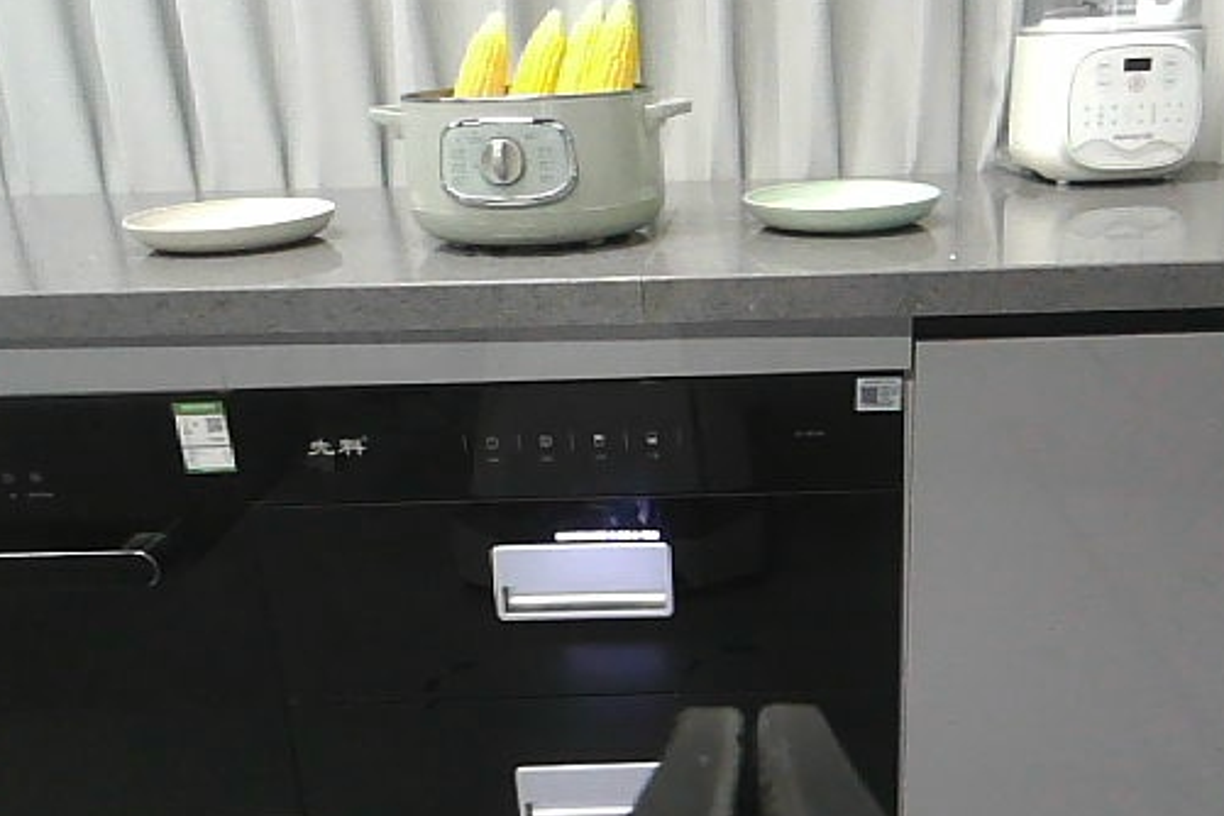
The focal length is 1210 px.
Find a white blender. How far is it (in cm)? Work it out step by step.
Position in the image: (1107, 50)
Edges: (1015, 61), (1201, 66)
Apparent size = sqrt((1201 - 1015)^2 + (66 - 61)^2) = 186 px
Actual size ≈ 19.5 cm
Distance from the camera = focal length * actual size / apparent size = 1210 * 19.5 / 186 = 126.9 cm
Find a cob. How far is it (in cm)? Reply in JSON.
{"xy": [484, 69], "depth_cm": 129.2}
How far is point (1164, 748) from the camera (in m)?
1.15
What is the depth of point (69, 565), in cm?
108.5
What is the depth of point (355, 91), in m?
1.55
